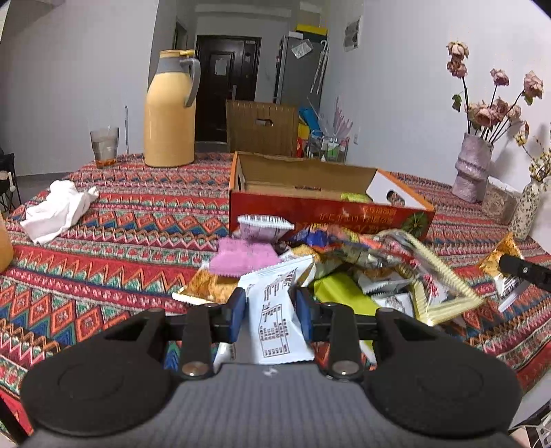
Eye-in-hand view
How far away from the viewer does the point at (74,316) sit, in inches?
I'd estimate 7.2 in.
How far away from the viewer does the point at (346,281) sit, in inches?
I'd estimate 10.1 in.
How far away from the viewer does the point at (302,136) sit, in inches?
I'd estimate 99.4 in.
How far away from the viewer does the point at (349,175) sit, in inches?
I'd estimate 21.4 in.
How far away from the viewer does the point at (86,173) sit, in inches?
I'd estimate 20.9 in.
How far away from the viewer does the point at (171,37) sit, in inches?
I'd estimate 94.7 in.
